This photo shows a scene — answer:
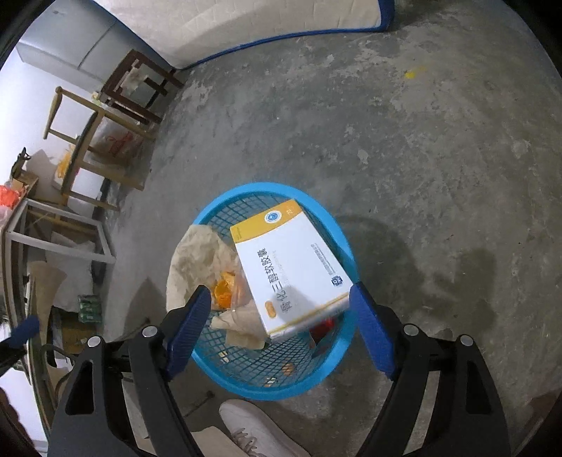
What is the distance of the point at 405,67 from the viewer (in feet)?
1.229

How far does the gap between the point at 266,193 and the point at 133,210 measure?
96.8 centimetres

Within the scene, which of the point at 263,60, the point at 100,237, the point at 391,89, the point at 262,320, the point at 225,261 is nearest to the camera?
the point at 262,320

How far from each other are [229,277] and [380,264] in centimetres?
25.0

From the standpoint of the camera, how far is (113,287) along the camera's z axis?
2.924 ft

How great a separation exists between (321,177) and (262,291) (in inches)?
13.35

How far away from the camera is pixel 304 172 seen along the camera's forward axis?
1.501 ft

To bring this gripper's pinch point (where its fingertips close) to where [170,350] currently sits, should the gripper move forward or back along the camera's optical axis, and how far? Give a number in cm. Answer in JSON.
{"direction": "back", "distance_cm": 6.4}

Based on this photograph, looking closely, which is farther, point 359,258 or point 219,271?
point 359,258

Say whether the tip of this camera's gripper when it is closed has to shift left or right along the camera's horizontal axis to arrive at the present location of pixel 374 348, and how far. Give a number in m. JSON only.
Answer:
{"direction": "right", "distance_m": 0.040}

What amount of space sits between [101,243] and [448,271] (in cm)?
158.6

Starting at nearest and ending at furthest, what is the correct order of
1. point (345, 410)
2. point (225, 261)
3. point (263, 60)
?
point (225, 261) < point (345, 410) < point (263, 60)

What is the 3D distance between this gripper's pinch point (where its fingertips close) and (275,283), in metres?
0.021

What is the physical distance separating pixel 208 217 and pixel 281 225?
128mm

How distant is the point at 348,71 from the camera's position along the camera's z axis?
0.459 meters

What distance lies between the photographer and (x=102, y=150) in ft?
3.040

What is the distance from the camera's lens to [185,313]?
3.42 inches

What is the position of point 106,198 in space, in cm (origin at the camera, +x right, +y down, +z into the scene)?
(-131.8, -25.9, 126.6)

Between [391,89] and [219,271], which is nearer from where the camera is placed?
[219,271]

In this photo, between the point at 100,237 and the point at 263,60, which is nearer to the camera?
the point at 263,60

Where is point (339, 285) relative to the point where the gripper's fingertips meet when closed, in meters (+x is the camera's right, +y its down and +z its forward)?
(0.040, -0.001, 0.009)

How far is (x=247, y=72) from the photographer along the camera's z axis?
27.11 inches

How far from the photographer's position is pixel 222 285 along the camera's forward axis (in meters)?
0.268

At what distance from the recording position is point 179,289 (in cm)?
25.8

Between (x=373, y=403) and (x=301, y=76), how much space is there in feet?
2.764

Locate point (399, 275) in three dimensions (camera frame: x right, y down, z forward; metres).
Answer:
(0.205, 0.072, 0.322)

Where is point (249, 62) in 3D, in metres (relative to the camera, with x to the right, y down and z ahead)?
(-0.126, -0.732, 0.713)
